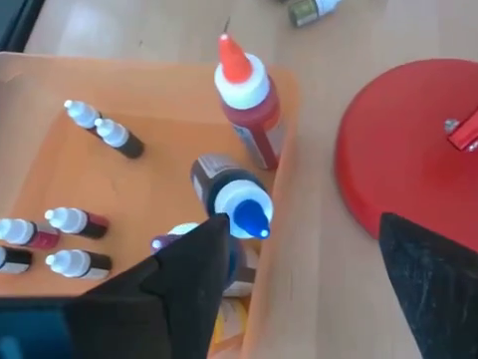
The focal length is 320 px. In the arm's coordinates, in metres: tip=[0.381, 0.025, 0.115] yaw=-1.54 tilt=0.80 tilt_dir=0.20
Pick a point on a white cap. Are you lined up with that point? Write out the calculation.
White cap: at (11, 229)
Going straight down, the gripper lands at: (322, 279)
Gap right in the picture ~ -0.211 m
Gap up in the picture ~ 0.031 m
Picture right, in the arm's axes = (cos(yaw), sin(yaw)) = (cos(-1.54), sin(-1.54)) = (0.031, -1.000)
Picture up, in the arm's axes = (-sin(yaw), cos(yaw)) = (1.000, 0.031)
Move = gap right * picture right + gap up * picture up = -0.211 * (0.031, -1.000) + 0.031 * (1.000, 0.031) = (0.024, 0.212) m
Target = tip + move = (0.381, 0.025) + (0.024, 0.212) = (0.405, 0.237) m
Distance to move = sqrt(0.024**2 + 0.212**2) = 0.213 m
Lined up (within 0.02 m)? 0.213 >= 0.02, so no
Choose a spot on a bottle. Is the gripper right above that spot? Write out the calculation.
Bottle: at (245, 86)
Going straight down, the gripper lands at: (322, 279)
Gap right in the picture ~ -0.031 m
Gap up in the picture ~ 0.084 m
Picture right, in the arm's axes = (cos(yaw), sin(yaw)) = (cos(-1.54), sin(-1.54)) = (0.031, -1.000)
Picture up, in the arm's axes = (-sin(yaw), cos(yaw)) = (1.000, 0.031)
Move = gap right * picture right + gap up * picture up = -0.031 * (0.031, -1.000) + 0.084 * (1.000, 0.031) = (0.083, 0.034) m
Target = tip + move = (0.381, 0.025) + (0.083, 0.034) = (0.464, 0.059) m
Distance to move = sqrt(0.083**2 + 0.034**2) = 0.090 m
Lined up (within 0.02 m)? 0.090 >= 0.02, so no
